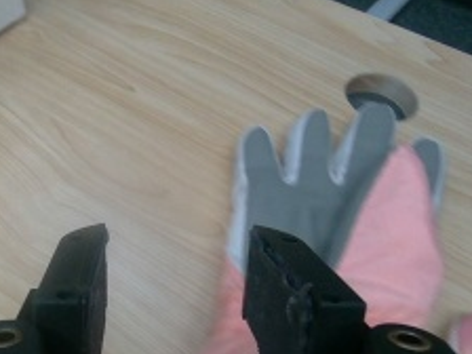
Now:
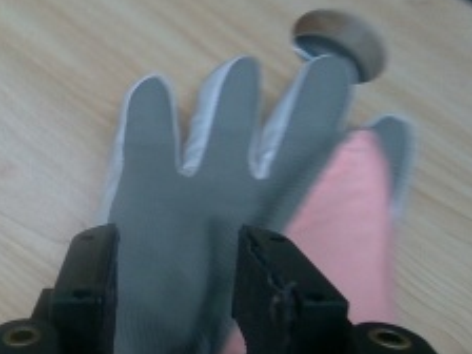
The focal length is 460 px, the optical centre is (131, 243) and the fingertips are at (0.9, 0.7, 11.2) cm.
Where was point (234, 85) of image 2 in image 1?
[312, 128]
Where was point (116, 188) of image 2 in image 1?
[247, 195]
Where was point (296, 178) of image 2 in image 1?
[362, 181]
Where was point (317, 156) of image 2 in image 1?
[373, 168]
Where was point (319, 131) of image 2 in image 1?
[374, 152]
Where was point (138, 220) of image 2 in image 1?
[264, 213]
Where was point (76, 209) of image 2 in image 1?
[215, 215]
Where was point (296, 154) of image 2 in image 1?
[360, 167]
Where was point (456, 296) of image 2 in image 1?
out of view
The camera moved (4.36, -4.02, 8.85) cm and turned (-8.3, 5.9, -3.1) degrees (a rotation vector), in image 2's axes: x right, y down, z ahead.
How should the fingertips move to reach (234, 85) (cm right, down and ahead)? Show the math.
Same point in image 1: (312, 128)
Lens distortion: small
Without the rotation = (312, 128) rotated by (8.3, -5.9, 3.1) degrees = (274, 69)
Disparity in x = 274 - 234 = 40 px
Pixels from centre = 274 - 131 = 143 px
Depth = (focal length * move right - pixels from centre * move ahead) / disparity = (460 * 4.36 - 143 * 8.85) / 40 = (2005.6 - 1265.55) / 40 = 740.05 / 40 = 18.5 cm
Right of the camera = (x - centre x) * depth / focal length = (234 - 131) * 18.5 / 460 = 4.1 cm
Down from the camera = (y - centre y) * depth / focal length = (85 - 243) * 18.5 / 460 = -6.4 cm
Offset = (right, down, depth) - fingertips = (4.1, -6.4, 18.5) - (0.9, 0.7, 11.2) = (3.2, -7.1, 7.3) cm
Between the fingers? no
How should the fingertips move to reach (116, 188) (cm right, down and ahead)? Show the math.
Same point in image 1: (247, 195)
Lens distortion: small
Without the rotation = (247, 195) rotated by (8.3, -5.9, 3.1) degrees = (204, 133)
Disparity in x = 204 - 116 = 88 px
Pixels from centre = 204 - 131 = 73 px
Depth = (focal length * move right - pixels from centre * move ahead) / disparity = (460 * 4.36 - 73 * 8.85) / 88 = (2005.6 - 646.05) / 88 = 1359.55 / 88 = 15.4 cm
Right of the camera = (x - centre x) * depth / focal length = (116 - 131) * 15.4 / 460 = -0.5 cm
Down from the camera = (y - centre y) * depth / focal length = (188 - 243) * 15.4 / 460 = -1.8 cm
Offset = (right, down, depth) - fingertips = (-0.5, -1.8, 15.4) - (0.9, 0.7, 11.2) = (-1.4, -2.5, 4.2) cm
Between the fingers? no
